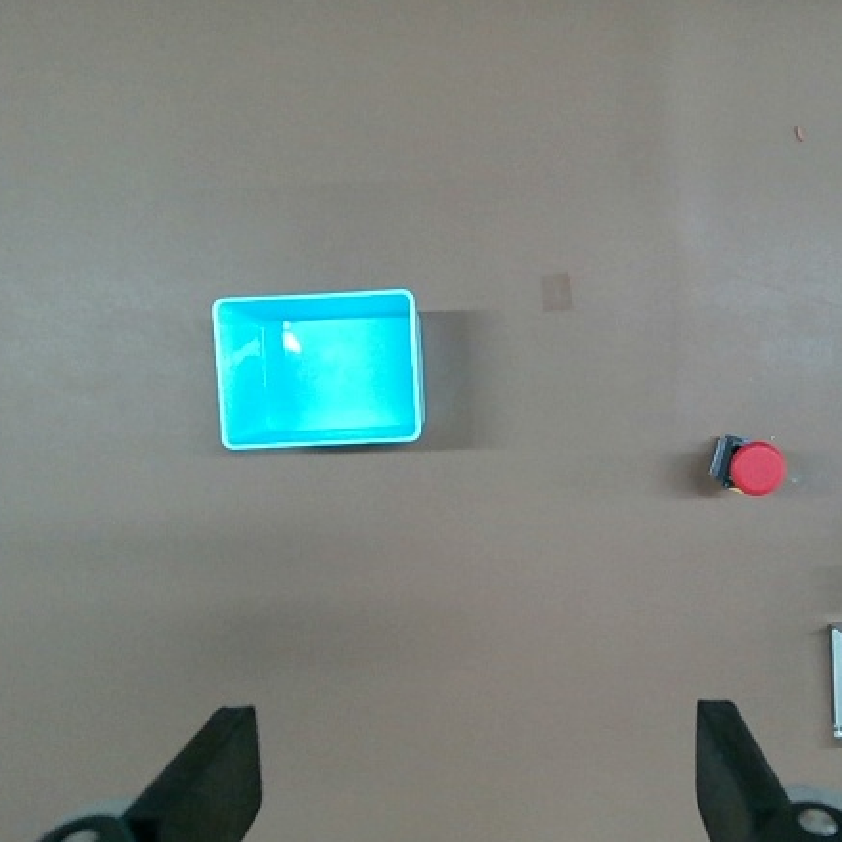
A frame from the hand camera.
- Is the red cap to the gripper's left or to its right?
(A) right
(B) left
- A
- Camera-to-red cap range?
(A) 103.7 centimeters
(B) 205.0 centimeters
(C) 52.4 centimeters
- C
